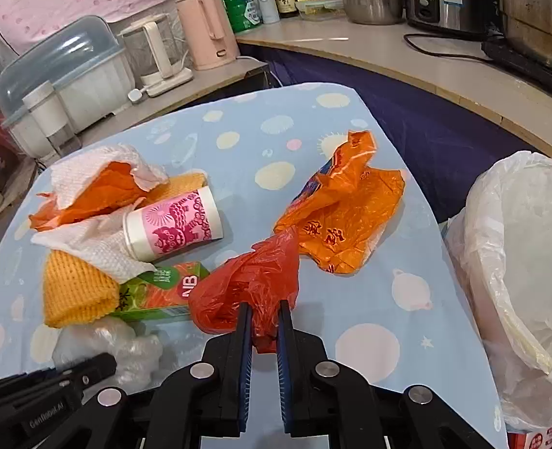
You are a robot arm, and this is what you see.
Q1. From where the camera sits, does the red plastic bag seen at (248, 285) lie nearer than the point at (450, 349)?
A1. yes

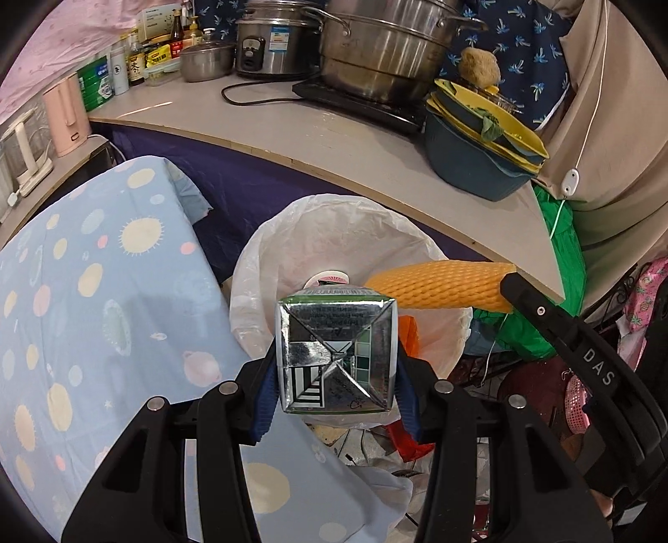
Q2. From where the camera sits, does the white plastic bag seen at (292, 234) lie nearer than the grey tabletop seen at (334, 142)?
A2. yes

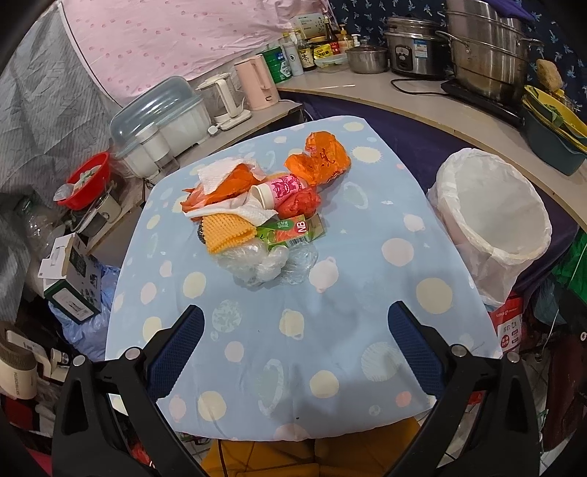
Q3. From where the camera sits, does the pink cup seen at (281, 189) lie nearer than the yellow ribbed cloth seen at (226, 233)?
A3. no

